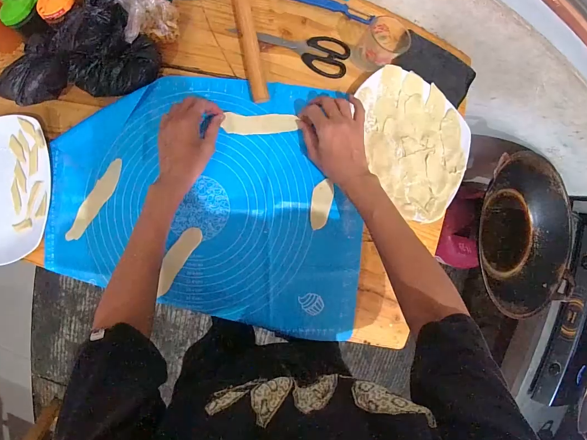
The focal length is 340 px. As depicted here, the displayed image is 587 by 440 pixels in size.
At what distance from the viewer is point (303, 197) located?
50.5cm

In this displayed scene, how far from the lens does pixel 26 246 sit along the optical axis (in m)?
0.392

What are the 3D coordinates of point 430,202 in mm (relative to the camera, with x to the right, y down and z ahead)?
(225, -32, 531)

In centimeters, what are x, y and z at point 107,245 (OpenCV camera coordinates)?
(-26.7, 3.1, 43.8)

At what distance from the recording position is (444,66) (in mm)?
536

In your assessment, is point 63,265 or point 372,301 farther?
point 372,301

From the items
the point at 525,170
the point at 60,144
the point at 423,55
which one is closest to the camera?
the point at 60,144

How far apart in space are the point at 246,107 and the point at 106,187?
23.3cm

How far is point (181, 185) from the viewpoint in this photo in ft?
1.334

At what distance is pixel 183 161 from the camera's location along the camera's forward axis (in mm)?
408

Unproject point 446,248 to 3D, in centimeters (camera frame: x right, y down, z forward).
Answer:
(50.5, 8.5, 104.7)

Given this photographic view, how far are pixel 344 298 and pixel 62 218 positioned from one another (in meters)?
0.454

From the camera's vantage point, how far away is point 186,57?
0.462 m

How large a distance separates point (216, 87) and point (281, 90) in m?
0.098

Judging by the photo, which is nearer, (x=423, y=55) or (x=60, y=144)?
(x=60, y=144)

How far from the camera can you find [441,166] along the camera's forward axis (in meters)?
0.543

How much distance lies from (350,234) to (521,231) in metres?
0.751

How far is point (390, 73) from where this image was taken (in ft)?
1.667

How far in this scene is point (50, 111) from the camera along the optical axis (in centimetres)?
40.2

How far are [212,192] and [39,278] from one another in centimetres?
113.7

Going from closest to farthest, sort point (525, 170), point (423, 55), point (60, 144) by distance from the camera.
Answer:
point (60, 144) < point (423, 55) < point (525, 170)

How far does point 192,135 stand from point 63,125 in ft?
0.711
